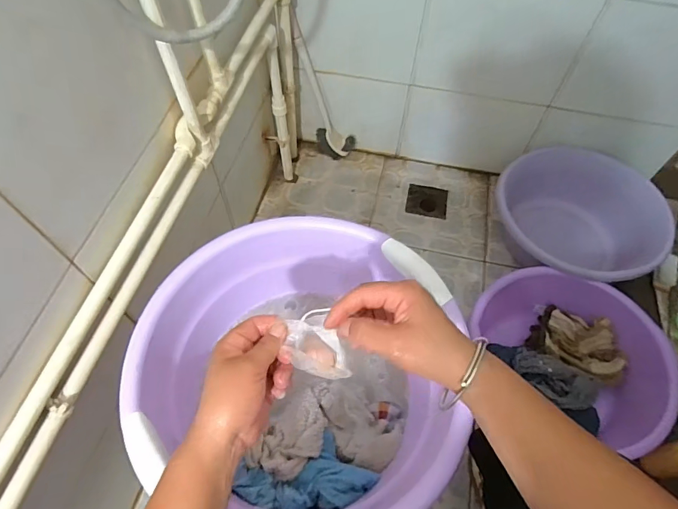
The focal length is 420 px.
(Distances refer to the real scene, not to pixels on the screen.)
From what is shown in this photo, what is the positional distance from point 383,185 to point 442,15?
43.5cm

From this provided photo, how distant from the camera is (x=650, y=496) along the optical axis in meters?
0.28

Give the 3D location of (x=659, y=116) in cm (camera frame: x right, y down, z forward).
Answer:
(72.0, -31.0, 97.8)

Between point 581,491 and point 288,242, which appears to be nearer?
point 581,491

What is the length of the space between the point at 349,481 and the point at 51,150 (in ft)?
1.63

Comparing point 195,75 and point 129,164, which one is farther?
point 195,75

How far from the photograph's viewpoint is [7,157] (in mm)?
383

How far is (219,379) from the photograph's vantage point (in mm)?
351

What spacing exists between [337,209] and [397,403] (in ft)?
2.04

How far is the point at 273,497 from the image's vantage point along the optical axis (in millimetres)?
501

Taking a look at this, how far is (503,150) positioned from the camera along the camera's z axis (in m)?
1.12

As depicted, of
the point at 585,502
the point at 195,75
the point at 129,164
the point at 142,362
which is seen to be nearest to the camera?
the point at 585,502

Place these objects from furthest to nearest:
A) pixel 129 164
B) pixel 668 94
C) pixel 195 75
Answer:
1. pixel 668 94
2. pixel 195 75
3. pixel 129 164

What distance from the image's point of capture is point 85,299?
511 millimetres

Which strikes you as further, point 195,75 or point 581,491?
point 195,75

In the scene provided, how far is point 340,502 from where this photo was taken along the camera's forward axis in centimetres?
48.8

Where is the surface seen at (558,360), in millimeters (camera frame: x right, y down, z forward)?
(442, 214, 863)

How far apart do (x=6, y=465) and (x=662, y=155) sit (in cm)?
133.8

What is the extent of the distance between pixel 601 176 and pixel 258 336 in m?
0.97

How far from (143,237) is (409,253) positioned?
0.36 metres

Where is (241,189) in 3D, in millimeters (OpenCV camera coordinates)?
(-228, -149, 977)

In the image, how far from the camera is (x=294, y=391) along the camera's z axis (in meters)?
0.61

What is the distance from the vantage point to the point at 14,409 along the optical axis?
0.44 meters
